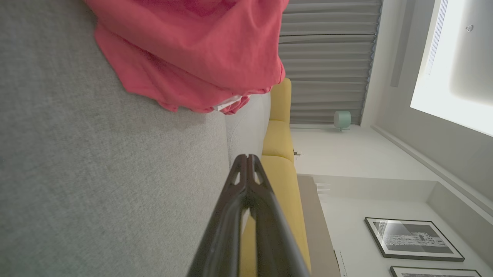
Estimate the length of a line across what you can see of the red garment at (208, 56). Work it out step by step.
Actual size ≈ 11.5 cm
Edge pixels: (105, 56), (278, 56)
Size in the image = 278 - 105 = 173 px
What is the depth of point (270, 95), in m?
2.752
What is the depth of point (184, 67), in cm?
11.8
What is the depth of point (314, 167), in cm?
217.5
